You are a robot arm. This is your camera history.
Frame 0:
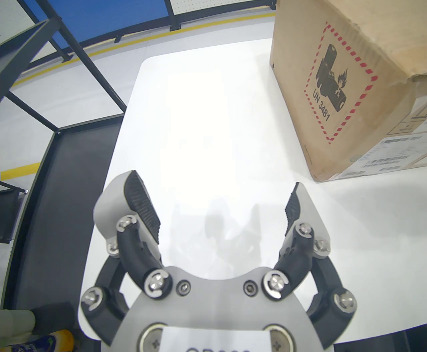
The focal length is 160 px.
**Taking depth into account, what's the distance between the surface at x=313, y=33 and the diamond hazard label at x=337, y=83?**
7.6 cm

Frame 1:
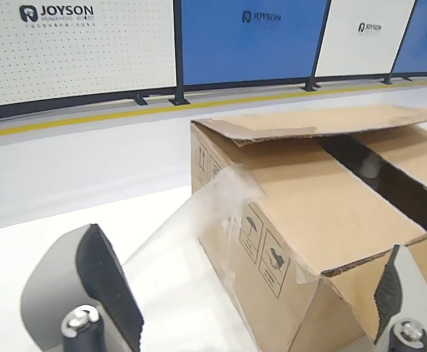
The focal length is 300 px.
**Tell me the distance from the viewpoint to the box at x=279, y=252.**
20.5 cm

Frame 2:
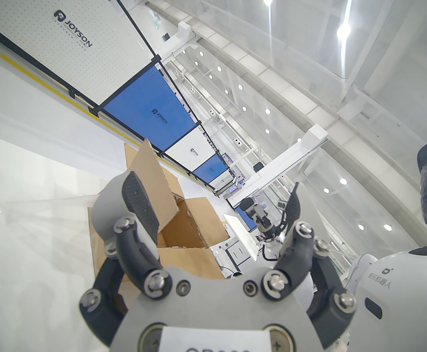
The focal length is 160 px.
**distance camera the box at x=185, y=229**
63.2 cm

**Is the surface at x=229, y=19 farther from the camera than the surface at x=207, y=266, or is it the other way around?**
the surface at x=229, y=19

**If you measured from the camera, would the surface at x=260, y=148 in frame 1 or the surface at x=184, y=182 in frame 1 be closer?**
the surface at x=260, y=148 in frame 1

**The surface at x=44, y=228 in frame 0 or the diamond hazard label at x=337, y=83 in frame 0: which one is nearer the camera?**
the diamond hazard label at x=337, y=83 in frame 0

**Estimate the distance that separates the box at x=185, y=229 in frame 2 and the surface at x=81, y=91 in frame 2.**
239.0 cm

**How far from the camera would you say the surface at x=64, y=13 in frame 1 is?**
201.2 cm

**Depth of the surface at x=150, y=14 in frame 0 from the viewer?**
161.6 cm

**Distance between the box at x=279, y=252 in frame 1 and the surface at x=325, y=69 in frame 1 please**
347.8 cm

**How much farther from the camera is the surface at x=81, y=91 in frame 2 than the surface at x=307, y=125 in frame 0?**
165.6 cm

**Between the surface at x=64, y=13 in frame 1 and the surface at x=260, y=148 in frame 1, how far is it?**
215.7 cm

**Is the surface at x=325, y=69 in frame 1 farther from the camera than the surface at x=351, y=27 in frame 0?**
yes

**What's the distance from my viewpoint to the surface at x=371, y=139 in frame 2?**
640.4 cm

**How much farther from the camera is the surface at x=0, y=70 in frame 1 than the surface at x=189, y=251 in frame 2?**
152.2 cm

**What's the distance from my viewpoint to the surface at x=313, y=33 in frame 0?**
17.2 cm

